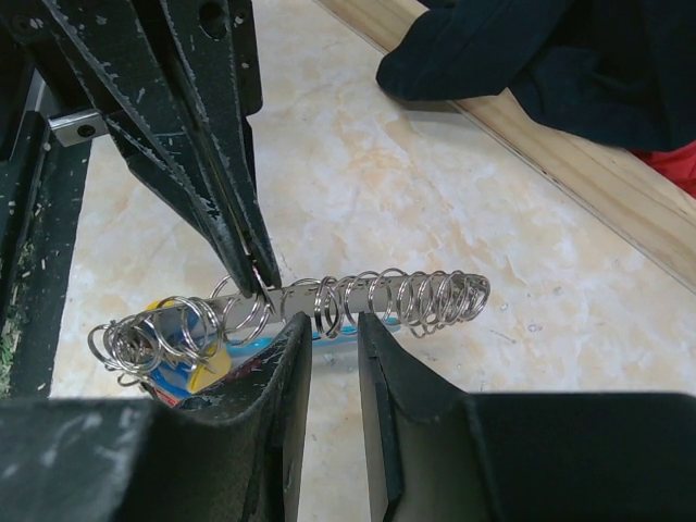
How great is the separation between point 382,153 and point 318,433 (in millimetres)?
217

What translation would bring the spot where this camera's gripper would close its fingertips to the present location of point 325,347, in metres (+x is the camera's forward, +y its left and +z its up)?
(0.125, 0.011, -0.033)

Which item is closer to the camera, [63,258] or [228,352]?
[228,352]

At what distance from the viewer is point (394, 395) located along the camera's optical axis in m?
0.078

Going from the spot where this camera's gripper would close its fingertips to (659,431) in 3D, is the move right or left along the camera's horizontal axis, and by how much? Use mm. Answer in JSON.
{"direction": "right", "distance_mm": 28}

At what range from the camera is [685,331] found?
313 millimetres

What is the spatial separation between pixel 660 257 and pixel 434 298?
26.8 centimetres

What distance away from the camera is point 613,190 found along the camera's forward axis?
32.1 cm

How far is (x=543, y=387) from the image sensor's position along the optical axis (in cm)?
28.1

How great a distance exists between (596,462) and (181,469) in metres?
0.035

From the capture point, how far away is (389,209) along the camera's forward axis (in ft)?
1.064

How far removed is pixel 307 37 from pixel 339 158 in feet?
0.459

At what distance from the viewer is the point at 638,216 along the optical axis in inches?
12.61

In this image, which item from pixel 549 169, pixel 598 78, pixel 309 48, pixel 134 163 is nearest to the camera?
pixel 134 163

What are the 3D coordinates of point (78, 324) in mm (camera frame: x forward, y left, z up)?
(260, 166, -37)

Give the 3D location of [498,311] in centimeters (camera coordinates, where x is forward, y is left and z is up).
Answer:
(30.1, -10.6, -3.3)

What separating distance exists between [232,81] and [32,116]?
28.8cm

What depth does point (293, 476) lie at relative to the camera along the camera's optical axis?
0.101 m

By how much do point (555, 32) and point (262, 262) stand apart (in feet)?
1.045

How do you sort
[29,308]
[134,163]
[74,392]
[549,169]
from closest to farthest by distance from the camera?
1. [134,163]
2. [74,392]
3. [29,308]
4. [549,169]

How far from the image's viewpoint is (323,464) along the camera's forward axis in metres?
0.245

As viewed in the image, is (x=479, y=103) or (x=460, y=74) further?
(x=479, y=103)

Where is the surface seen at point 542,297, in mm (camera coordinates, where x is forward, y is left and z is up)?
(310, -142, -24)

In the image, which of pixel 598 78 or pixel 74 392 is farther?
pixel 598 78

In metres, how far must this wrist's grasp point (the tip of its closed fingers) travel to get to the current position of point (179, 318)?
0.055

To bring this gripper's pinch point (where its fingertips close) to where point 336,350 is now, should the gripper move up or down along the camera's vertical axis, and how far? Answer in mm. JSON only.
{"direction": "down", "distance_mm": 35}

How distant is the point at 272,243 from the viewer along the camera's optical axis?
0.988 ft
